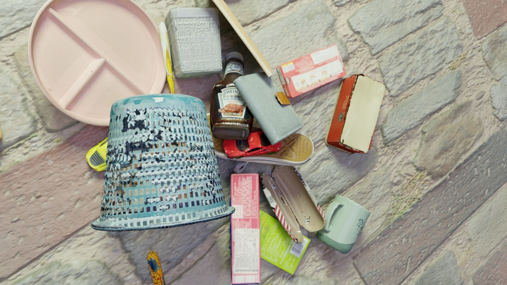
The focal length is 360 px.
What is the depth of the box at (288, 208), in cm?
74.9
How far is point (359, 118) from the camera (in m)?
0.776
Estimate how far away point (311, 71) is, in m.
0.791
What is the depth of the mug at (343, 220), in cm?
78.6
